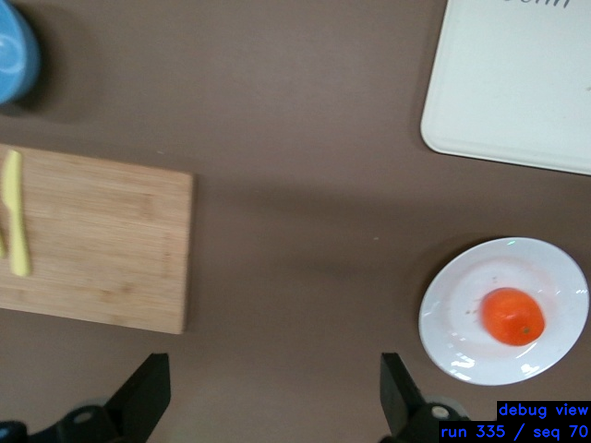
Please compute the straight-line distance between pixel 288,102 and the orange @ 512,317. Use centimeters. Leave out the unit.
40.8
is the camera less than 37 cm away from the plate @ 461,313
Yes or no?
no
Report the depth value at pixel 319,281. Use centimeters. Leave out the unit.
51.2
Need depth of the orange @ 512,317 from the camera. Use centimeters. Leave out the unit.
47.4
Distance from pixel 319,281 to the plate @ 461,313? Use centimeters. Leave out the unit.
21.2
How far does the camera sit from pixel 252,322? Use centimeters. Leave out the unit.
53.0
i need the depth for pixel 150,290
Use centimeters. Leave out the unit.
50.6
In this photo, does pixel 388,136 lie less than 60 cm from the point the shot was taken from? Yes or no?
yes
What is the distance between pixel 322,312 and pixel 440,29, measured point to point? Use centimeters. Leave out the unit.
39.8
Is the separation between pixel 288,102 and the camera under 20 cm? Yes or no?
no
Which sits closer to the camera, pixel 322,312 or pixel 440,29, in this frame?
pixel 440,29
